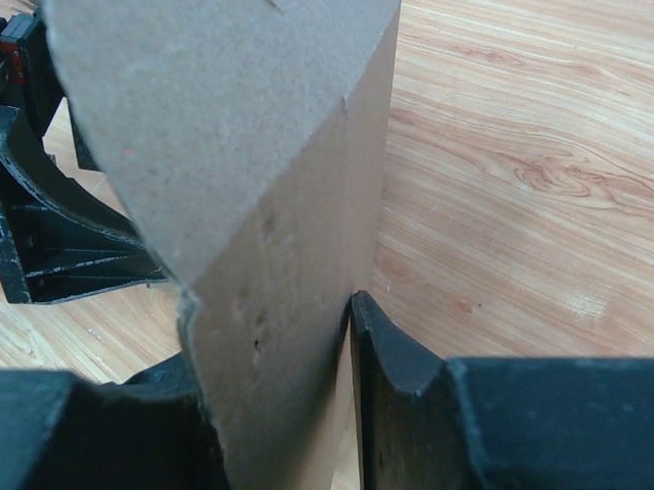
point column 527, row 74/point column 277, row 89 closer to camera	Point column 277, row 89
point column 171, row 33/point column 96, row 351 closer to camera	Point column 171, row 33
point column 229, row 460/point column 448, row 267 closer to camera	Point column 229, row 460
